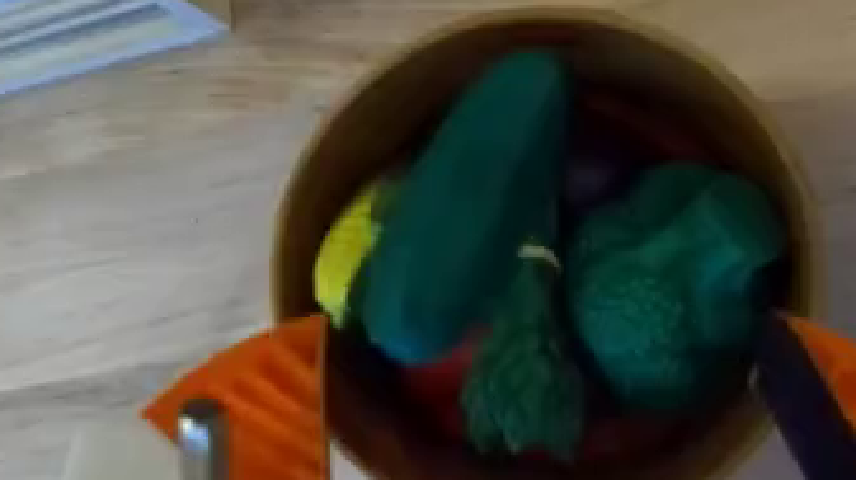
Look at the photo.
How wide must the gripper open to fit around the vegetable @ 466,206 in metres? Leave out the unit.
0.036
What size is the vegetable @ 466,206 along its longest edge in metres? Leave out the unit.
0.089
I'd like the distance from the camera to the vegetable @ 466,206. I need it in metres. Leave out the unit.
0.241
